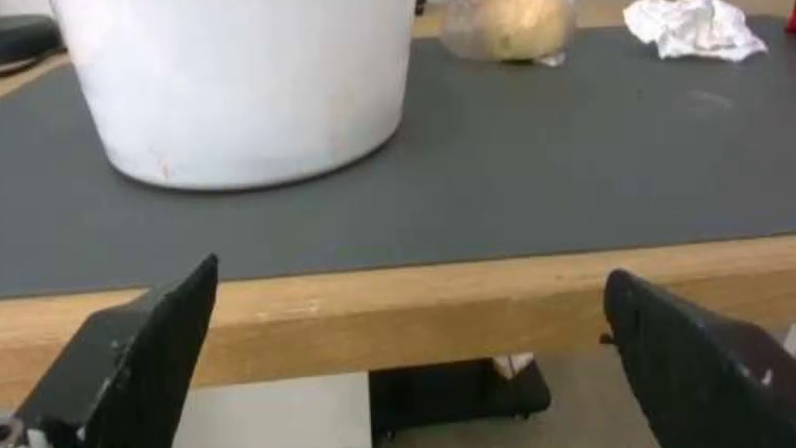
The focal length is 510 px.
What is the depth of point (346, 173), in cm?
25.9
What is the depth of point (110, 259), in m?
0.195
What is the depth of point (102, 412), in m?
0.079
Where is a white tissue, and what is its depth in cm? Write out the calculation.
Pixel: (692, 26)
Endpoints: (626, 25), (748, 29)
Size in pixels = √((748 − 626)² + (29 − 25)²) = 122 px
True size ≈ 10.6 cm
Distance from the camera = focal length × true size / size in pixels = 510 × 10.6 / 122 = 44.3 cm
